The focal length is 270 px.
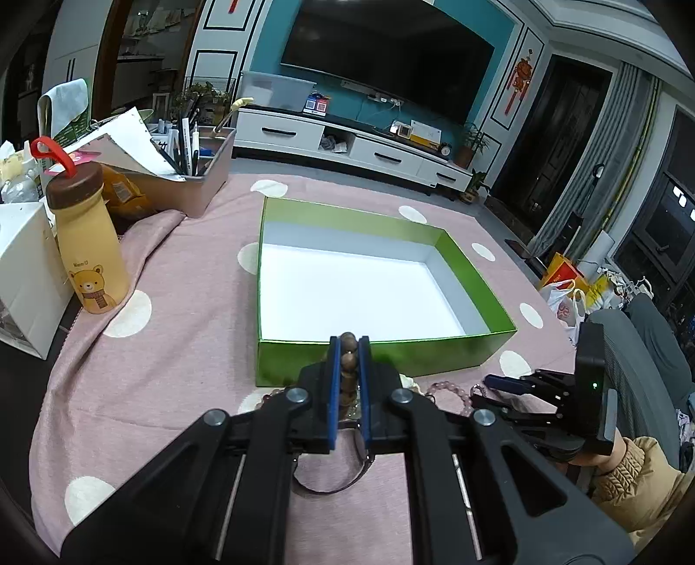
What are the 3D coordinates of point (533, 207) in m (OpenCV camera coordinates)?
(2.113, -0.772, 2.420)

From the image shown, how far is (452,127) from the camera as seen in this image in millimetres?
2069

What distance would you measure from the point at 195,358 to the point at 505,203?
3305 millimetres

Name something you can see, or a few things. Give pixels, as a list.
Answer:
- yellow bottle (89,247)

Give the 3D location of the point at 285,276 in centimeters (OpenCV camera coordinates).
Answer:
(-7.5, 0.1, 31.6)

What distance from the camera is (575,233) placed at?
5.168 feet

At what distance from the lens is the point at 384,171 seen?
195.8cm

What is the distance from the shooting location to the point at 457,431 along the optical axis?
65 mm

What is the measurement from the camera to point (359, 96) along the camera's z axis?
176.8cm

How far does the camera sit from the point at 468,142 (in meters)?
2.142

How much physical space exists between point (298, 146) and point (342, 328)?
1711 mm

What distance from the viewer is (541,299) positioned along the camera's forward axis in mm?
518

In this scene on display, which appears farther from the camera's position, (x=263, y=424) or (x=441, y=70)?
(x=441, y=70)

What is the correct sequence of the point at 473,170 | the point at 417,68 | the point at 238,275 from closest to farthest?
the point at 238,275 → the point at 417,68 → the point at 473,170

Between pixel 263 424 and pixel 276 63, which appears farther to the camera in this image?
pixel 276 63

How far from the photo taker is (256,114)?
1.421 metres

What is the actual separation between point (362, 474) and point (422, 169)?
220.2 cm

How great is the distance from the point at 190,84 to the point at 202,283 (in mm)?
2016
